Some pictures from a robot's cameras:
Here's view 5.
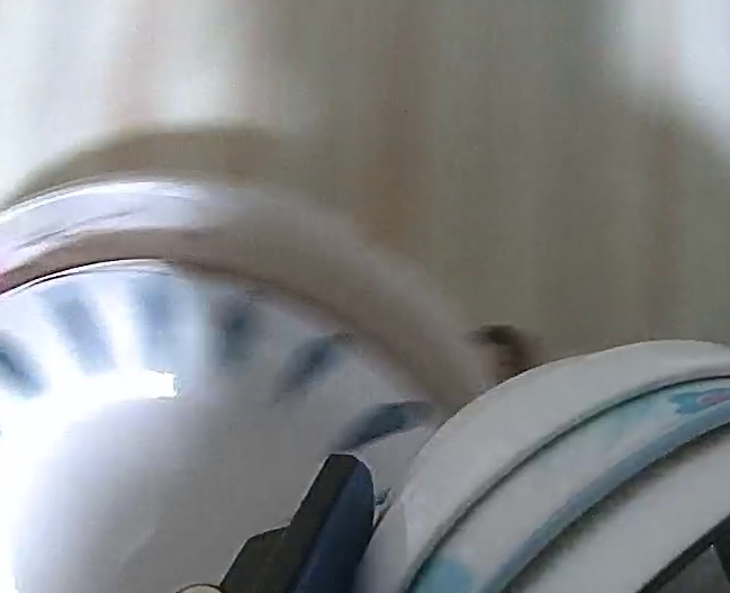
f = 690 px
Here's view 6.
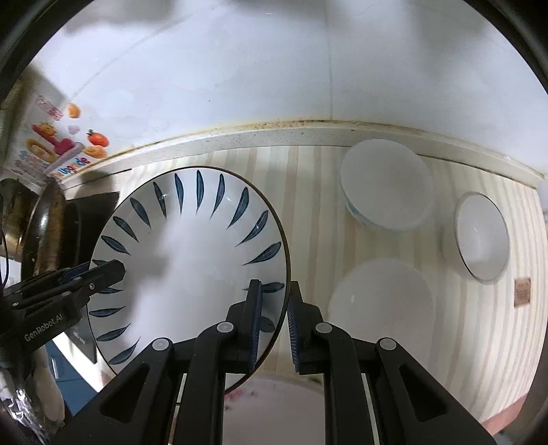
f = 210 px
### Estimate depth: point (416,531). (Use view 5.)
9.0 centimeters

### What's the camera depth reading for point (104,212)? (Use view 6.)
38.5 centimeters

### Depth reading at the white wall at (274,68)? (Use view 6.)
18.2 centimeters

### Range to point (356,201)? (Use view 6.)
20.6 centimeters

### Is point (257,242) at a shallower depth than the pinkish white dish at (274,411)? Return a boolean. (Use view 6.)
true

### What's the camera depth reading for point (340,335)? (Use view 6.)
7.2 centimeters

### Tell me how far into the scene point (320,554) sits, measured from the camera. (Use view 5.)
9.1 centimeters

